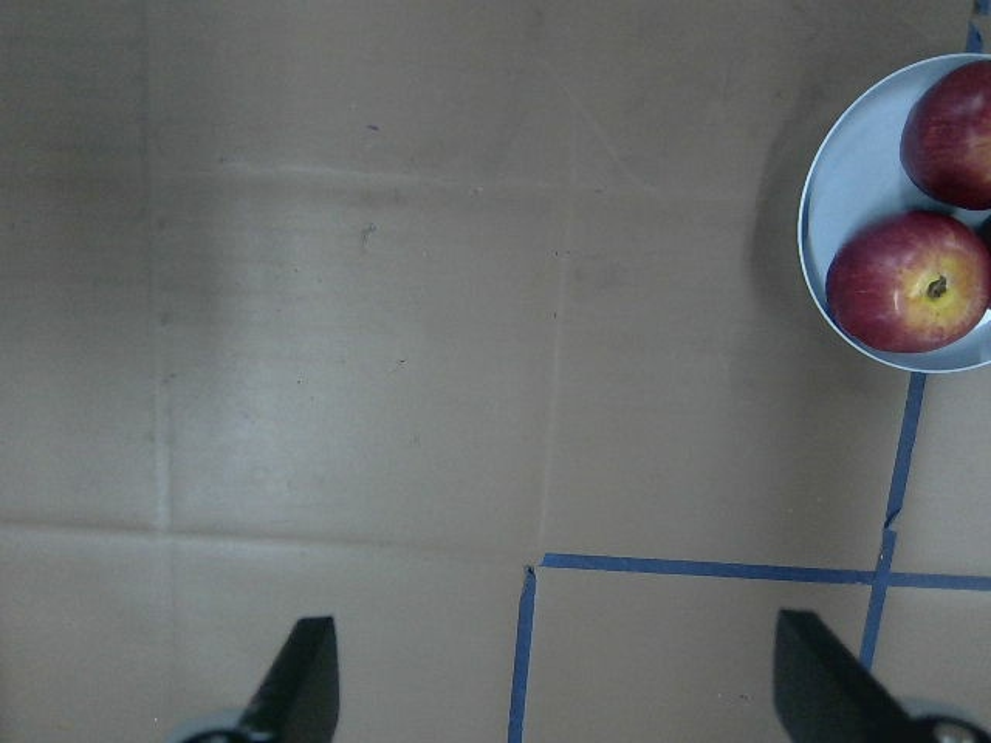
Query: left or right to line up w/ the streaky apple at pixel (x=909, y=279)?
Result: Right
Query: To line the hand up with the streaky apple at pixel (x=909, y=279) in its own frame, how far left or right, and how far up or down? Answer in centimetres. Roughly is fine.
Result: 20 cm right / 8 cm up
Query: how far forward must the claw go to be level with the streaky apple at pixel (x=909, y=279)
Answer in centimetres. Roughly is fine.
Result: Approx. 23 cm
